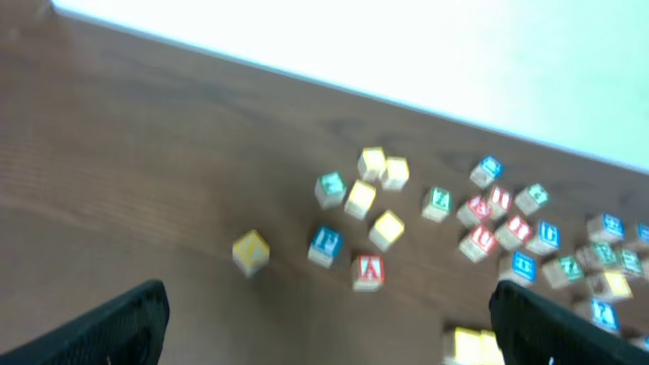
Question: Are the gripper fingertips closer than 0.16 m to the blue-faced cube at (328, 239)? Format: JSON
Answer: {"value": false}

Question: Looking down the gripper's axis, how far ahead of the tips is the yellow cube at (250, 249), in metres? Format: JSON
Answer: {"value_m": 0.220}

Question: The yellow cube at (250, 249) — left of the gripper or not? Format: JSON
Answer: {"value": true}

